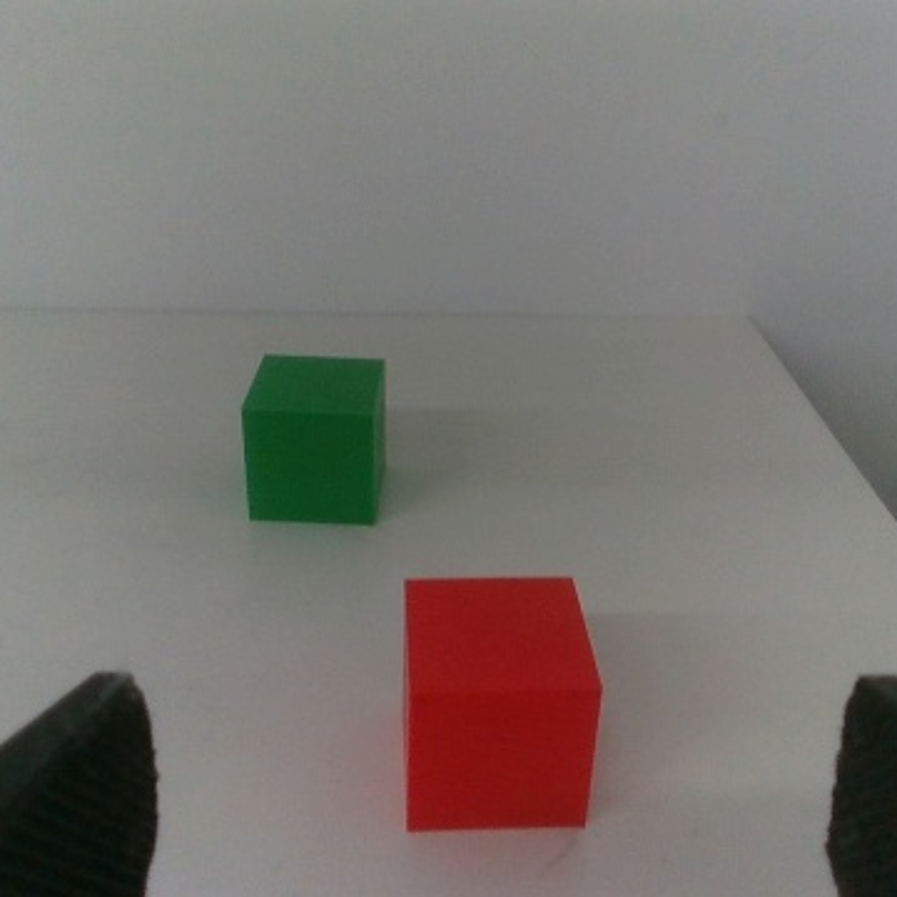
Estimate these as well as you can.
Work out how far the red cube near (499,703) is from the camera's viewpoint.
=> Roughly 28.6 centimetres from the viewpoint.
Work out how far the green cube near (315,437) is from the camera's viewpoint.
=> Roughly 42.8 centimetres from the viewpoint.
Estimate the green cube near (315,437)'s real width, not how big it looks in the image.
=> 5.5 centimetres or so.
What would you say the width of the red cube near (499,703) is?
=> Close to 5.0 centimetres.
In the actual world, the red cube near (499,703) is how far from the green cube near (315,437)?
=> Best guess: 16.9 centimetres.
